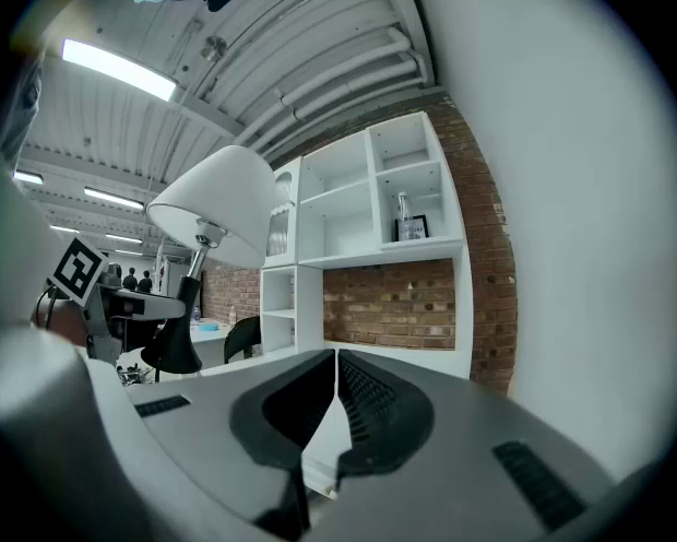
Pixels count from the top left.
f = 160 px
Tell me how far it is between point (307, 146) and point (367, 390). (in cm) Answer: 174.3 cm
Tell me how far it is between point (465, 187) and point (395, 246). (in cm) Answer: 62.5 cm
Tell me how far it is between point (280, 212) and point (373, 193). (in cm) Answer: 53.4 cm
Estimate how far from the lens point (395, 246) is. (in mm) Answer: 541 mm
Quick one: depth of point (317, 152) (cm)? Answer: 78.9 cm
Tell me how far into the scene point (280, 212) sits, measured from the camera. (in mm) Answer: 865 mm
